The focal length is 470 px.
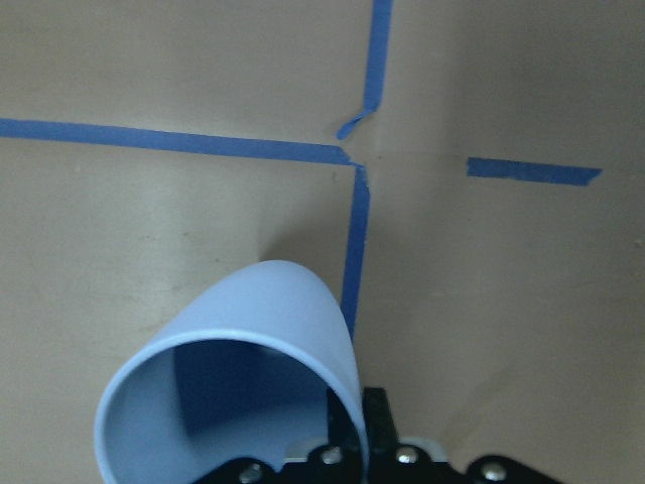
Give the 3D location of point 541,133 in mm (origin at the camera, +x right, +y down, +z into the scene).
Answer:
(119, -61, 257)

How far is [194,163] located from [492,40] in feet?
0.57

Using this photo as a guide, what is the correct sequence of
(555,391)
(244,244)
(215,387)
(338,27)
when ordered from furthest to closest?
(555,391), (244,244), (338,27), (215,387)

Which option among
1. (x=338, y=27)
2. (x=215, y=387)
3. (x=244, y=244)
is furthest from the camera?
(x=244, y=244)

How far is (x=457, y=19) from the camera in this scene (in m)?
0.24

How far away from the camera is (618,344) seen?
0.28m

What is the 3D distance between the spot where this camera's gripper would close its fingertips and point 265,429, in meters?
0.05

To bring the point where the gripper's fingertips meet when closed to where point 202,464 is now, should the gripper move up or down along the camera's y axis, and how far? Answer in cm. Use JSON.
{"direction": "down", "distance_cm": 2.1}

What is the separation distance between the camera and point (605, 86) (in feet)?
0.83

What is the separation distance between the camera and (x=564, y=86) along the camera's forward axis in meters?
0.25

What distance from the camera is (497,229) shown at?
268 mm

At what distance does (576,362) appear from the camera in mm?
285

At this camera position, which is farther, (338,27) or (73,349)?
(73,349)

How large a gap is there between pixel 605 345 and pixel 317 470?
24.5 centimetres

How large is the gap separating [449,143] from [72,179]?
21.0cm

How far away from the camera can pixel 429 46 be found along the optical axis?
24.7 centimetres

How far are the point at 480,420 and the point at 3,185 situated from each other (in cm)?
31.3

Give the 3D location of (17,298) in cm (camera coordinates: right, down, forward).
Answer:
(-18.0, 3.2, 27.2)

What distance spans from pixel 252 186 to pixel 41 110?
119mm

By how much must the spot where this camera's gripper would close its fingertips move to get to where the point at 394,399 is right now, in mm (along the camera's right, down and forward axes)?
(30, 39, 128)

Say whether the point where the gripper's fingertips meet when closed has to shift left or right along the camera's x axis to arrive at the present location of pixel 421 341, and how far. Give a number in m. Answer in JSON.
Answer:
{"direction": "right", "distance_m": 0.046}

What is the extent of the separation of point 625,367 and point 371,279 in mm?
167

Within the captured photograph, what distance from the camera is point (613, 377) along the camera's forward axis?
0.29 m

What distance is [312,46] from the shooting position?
0.25 metres

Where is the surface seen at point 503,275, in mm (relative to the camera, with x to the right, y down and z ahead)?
(104, 19, 273)

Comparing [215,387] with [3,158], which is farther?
[3,158]

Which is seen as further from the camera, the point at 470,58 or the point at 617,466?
the point at 617,466
